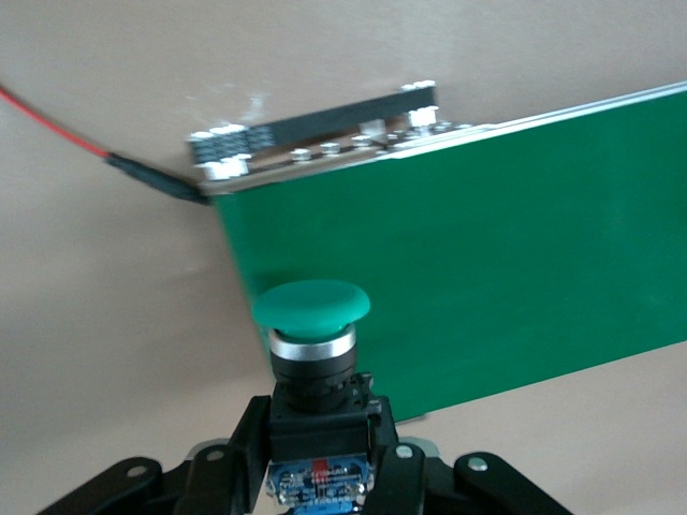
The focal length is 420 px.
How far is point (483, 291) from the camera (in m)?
0.219
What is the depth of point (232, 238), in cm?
19.5
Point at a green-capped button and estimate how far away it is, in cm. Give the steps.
Pixel: (308, 310)
Opposite edges: (252, 310), (368, 310)
Span in the image = 368 - 252 = 116 px
Actual span ≈ 4.0 cm
Depth = focal length × actual span / span in the image = 420 × 4.0 / 116 = 14.5 cm
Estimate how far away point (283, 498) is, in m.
0.136
